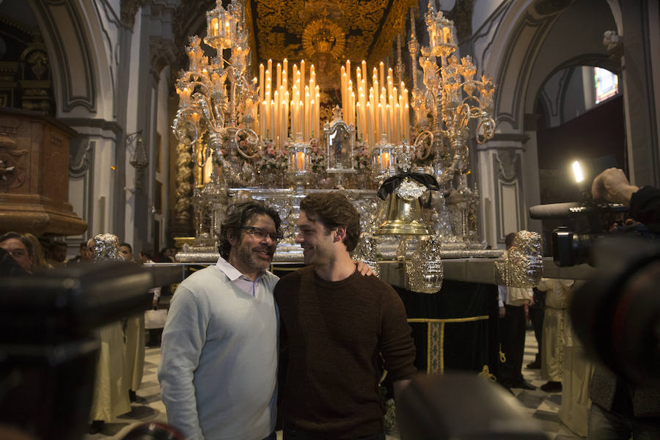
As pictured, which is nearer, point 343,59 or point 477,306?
point 477,306

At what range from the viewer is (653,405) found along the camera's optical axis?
6.17ft

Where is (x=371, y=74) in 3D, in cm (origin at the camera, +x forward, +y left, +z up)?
(1014, -101, 355)

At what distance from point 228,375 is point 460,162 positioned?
3441mm

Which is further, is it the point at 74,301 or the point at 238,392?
the point at 238,392

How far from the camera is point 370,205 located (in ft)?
15.0

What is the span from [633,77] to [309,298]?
20.7ft

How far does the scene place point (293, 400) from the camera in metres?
1.81

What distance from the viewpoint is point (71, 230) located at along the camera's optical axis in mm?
5523

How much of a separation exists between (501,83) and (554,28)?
147 inches

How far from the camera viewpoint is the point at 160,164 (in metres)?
12.4

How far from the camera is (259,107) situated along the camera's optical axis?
504 cm

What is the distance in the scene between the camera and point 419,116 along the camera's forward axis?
4.81m

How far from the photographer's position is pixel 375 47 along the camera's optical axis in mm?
9164

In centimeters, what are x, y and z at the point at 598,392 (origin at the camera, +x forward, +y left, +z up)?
(217, -140, -90)

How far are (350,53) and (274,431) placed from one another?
8820 mm

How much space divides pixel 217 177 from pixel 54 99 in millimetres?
8344

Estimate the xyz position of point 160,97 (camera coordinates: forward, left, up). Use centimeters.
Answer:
(1215, 493, 358)

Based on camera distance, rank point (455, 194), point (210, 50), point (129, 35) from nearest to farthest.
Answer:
point (455, 194) < point (129, 35) < point (210, 50)

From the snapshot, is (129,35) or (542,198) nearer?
(129,35)

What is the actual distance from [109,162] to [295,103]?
512cm

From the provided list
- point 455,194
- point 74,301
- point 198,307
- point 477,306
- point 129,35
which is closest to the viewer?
point 74,301

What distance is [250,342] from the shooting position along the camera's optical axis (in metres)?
1.81
